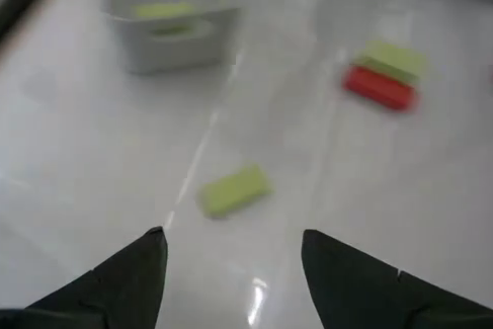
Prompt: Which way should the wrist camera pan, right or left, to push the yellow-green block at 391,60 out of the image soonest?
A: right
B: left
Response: B

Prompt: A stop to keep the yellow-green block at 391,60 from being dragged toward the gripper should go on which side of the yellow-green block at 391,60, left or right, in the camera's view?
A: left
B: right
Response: A

